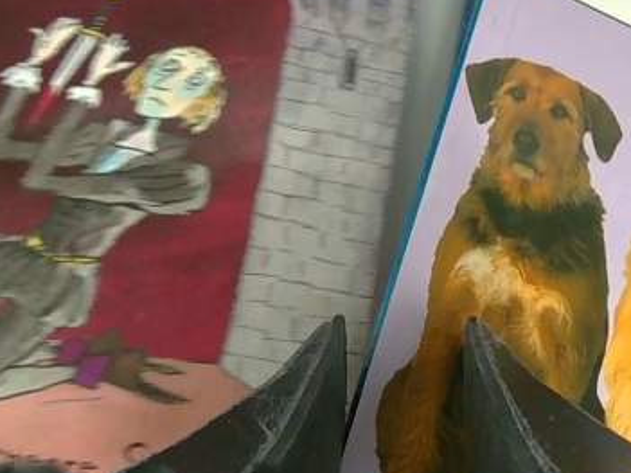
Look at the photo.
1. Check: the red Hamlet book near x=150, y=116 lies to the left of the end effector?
Yes
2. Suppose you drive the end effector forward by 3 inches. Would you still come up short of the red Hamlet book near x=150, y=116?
No
